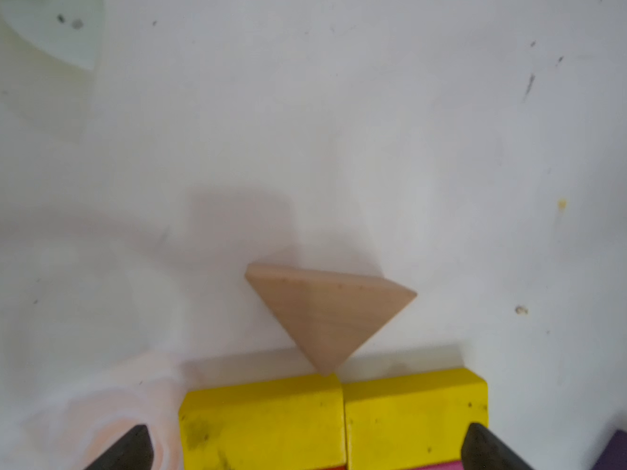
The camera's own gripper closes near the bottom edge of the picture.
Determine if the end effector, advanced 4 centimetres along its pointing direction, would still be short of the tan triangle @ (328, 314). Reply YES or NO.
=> NO
